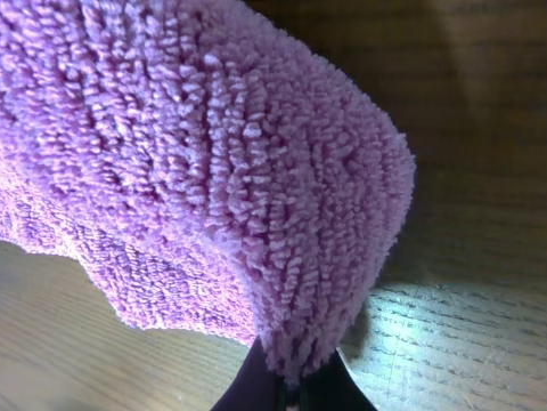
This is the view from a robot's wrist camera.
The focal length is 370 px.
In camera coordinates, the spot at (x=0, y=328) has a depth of 22.4cm.
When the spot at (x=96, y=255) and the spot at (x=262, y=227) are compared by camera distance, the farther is the spot at (x=96, y=255).
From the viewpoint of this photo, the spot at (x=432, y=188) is 7.8cm away.
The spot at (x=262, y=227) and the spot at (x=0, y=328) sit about 23.4cm from each other.
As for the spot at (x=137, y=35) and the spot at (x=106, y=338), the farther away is the spot at (x=106, y=338).
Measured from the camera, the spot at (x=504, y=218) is 7.4cm away.
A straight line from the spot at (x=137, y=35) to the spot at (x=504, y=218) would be 7.8cm long.
